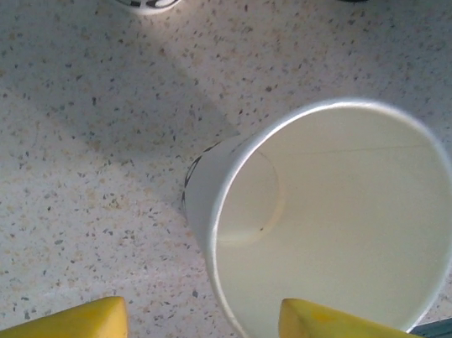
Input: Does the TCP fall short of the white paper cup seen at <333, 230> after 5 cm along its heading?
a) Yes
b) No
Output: a
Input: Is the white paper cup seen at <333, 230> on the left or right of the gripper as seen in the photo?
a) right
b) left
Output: a
